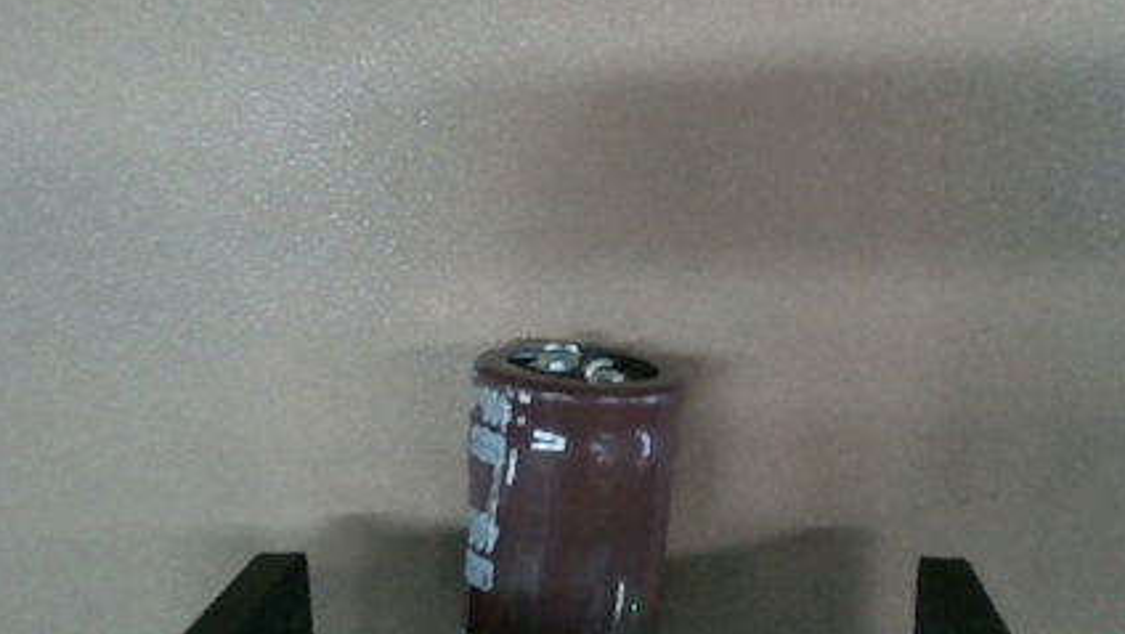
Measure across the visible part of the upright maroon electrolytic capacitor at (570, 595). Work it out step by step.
Physical size ≈ 2.6 cm
Endpoints: (469, 586), (659, 604)
Apparent size = √((659 − 469)² + (604 − 586)²) = 191 px
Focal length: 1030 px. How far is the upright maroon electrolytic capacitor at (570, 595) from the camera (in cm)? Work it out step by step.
Depth = focal length × physical size / apparent size = 1030 × 2.6 / 191 = 14.0 cm
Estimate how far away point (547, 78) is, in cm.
15.6
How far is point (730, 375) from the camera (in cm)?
15.8
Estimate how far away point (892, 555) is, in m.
0.16
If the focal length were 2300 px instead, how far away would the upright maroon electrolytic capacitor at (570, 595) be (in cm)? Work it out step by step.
Depth = focal length × physical size / apparent size = 2300 × 2.6 / 191 = 31.3 cm
